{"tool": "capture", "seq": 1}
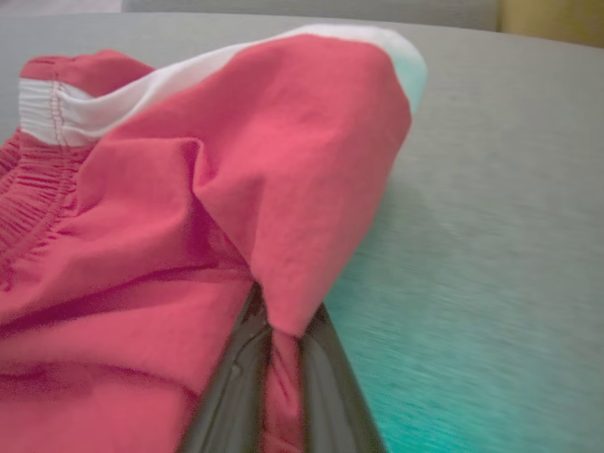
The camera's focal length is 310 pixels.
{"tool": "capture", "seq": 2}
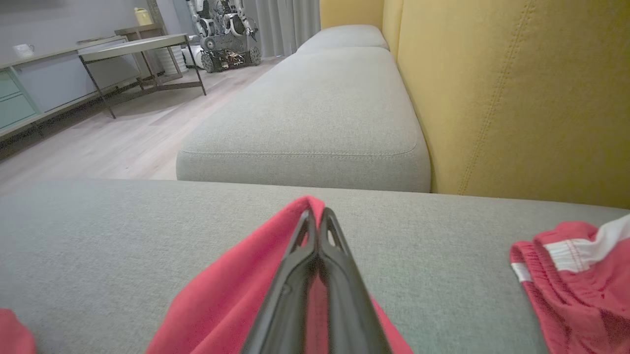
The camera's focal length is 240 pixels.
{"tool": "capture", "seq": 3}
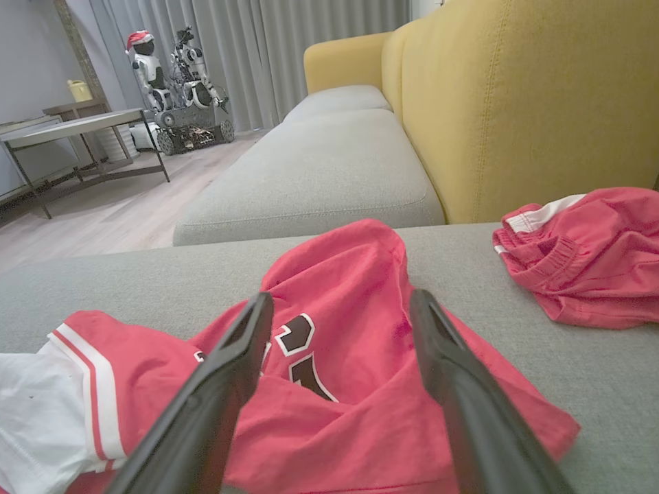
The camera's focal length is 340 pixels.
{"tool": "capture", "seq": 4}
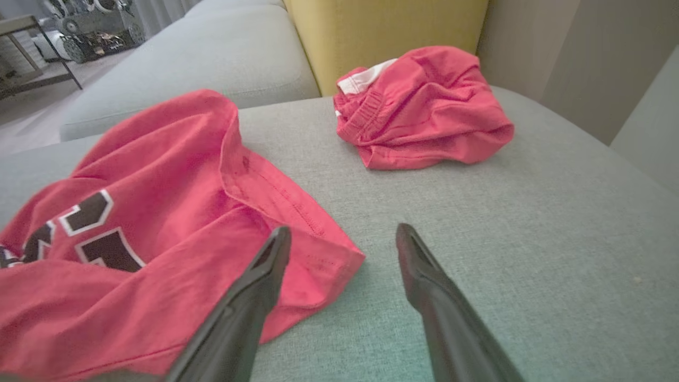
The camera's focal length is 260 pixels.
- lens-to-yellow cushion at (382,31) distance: 44.4 cm.
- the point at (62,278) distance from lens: 13.1 cm.
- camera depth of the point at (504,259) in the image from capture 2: 20.6 cm.
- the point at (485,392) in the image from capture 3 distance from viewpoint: 6.9 cm.
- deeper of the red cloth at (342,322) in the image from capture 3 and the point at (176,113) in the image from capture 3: The point at (176,113) in the image from capture 3.
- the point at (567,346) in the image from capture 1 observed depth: 10.2 cm.
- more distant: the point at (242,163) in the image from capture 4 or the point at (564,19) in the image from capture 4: The point at (564,19) in the image from capture 4.
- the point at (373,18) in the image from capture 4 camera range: 43.0 cm.
